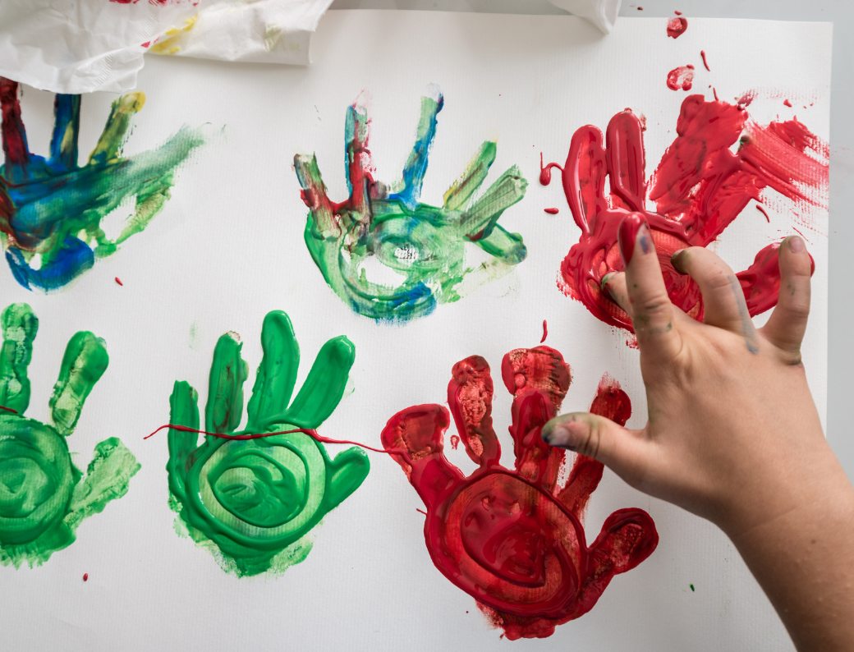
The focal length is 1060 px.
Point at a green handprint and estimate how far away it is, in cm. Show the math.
Position in the image: (261, 469)
Edge pixels: (233, 571), (286, 315)
Size in the image = √((286 - 233)² + (571 - 315)²) = 261 px
Actual size ≈ 12.5 cm
Depth = focal length · actual size / size in the image = 1060 · 12.5 / 261 = 50.8 cm
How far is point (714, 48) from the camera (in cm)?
51.9
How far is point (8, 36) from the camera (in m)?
0.527
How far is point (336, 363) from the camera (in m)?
0.511
